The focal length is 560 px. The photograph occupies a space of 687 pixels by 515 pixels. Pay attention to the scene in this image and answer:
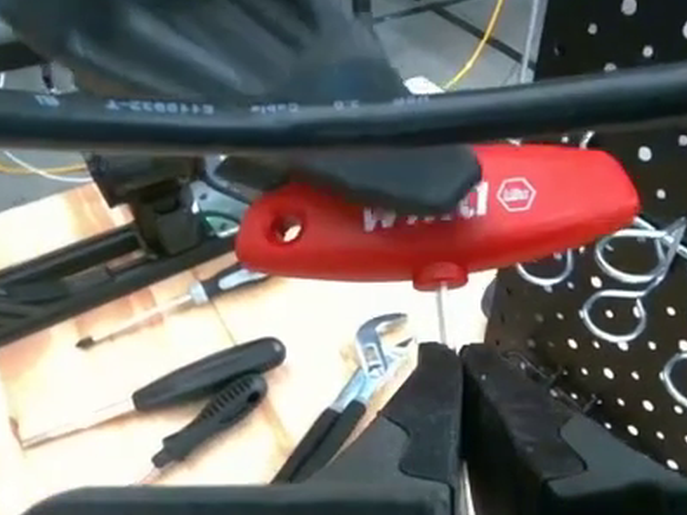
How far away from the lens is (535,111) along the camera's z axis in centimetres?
6.8

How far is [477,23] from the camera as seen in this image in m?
2.784

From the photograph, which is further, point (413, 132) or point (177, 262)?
point (177, 262)

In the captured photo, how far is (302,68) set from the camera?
10.0cm

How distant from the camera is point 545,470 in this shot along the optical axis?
0.058 m

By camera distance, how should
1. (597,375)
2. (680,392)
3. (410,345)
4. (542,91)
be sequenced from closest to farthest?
(542,91), (680,392), (597,375), (410,345)

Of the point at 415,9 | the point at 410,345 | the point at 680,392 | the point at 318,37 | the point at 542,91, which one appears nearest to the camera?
the point at 542,91

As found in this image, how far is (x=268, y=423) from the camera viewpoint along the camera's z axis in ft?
1.428

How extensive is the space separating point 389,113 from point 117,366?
0.469 m

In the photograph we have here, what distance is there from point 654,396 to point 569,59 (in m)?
0.170

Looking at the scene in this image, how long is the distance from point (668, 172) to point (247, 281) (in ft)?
1.287

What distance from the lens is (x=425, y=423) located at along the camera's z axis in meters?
0.070

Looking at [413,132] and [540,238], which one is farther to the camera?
[540,238]

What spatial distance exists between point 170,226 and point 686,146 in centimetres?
43.3

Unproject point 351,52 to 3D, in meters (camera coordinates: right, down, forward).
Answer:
(0.002, -0.035, 0.098)

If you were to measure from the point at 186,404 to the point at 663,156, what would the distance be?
0.381 metres

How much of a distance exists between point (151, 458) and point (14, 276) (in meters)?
0.242

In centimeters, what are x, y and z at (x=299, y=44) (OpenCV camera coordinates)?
(-0.7, -3.8, 10.1)

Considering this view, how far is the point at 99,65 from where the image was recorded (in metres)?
0.105

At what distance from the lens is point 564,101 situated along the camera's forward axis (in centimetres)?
6.7

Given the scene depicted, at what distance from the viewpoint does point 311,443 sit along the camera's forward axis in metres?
0.410

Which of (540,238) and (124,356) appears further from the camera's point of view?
(124,356)

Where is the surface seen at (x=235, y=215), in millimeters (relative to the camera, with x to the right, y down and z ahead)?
(-105, -41, 574)
